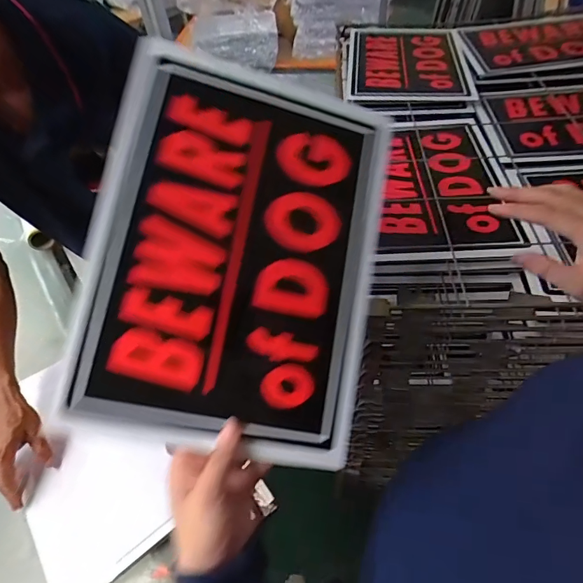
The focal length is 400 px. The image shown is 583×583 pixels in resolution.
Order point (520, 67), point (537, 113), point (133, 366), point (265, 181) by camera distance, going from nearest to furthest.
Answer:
point (133, 366) → point (265, 181) → point (537, 113) → point (520, 67)

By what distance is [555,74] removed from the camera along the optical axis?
835mm

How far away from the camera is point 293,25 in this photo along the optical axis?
1712 millimetres

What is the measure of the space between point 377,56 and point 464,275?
1.988 feet

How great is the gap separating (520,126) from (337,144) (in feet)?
1.609

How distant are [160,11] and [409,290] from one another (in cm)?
167.3

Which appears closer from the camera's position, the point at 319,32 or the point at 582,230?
the point at 582,230

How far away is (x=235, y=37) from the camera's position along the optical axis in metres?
1.703

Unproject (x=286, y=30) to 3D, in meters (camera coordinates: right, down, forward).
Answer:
(-0.024, -1.161, 1.794)

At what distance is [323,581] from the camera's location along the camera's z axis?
1216mm

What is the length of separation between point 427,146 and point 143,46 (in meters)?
0.519

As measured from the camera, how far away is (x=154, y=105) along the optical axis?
0.362 metres

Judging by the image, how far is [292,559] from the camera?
1.229 meters

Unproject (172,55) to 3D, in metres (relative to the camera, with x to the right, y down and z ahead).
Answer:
(-0.111, -0.220, 0.377)

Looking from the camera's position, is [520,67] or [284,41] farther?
[284,41]

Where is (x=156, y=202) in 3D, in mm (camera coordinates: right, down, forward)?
(-119, -78, 355)

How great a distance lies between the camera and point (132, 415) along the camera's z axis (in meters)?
0.333

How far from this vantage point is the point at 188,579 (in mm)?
297

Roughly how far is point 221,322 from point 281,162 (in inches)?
6.47

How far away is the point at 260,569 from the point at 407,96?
4.316ft

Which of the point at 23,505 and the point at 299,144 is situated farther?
the point at 23,505

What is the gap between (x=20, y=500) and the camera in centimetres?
61.4

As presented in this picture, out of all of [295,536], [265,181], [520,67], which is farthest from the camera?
[295,536]
